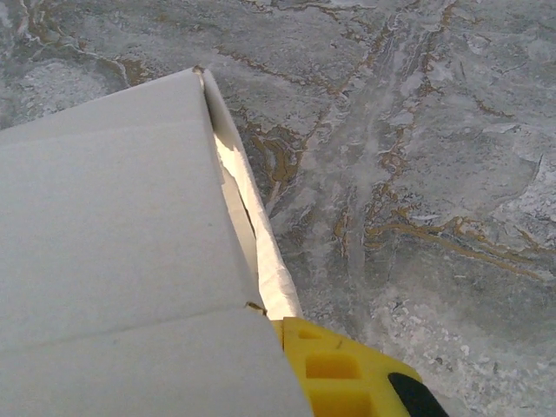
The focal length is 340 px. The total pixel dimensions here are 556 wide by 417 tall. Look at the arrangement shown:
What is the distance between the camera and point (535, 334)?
0.391 ft

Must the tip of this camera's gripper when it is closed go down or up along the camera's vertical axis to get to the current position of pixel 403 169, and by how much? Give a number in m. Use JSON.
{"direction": "up", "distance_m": 0.053}

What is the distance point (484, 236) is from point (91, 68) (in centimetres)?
21.5

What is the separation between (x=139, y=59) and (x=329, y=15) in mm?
110

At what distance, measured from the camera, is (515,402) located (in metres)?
0.112

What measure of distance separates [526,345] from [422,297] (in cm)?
3.7

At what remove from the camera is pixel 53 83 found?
0.187 meters

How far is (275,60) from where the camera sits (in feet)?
0.592

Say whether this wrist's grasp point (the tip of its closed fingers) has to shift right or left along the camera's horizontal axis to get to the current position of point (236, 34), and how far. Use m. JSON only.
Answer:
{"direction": "left", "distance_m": 0.025}

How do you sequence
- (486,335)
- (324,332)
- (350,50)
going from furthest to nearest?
(350,50) > (486,335) > (324,332)

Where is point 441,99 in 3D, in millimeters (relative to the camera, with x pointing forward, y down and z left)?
(162, -53, -78)

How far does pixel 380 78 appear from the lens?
0.170m

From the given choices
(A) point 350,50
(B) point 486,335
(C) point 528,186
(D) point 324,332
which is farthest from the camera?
(A) point 350,50

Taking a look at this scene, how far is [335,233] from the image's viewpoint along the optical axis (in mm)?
140

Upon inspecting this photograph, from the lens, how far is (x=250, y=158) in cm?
15.7

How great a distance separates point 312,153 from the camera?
156 mm

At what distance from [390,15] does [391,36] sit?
1.7cm

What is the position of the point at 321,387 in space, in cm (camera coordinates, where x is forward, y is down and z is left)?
(5.9, 3.1, -0.7)

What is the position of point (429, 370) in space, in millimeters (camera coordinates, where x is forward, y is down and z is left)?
(117, 56, -52)

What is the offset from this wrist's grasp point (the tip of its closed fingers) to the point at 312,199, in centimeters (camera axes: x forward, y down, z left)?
(5.3, -4.0, -1.3)

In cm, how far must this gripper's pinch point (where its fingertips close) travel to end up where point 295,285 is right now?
4.0

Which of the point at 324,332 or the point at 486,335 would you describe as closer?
the point at 324,332

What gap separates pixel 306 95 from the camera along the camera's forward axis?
0.169 meters

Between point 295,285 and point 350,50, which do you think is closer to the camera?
point 295,285

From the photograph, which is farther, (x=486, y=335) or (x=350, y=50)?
(x=350, y=50)

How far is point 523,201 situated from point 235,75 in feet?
0.481

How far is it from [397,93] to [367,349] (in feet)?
0.437
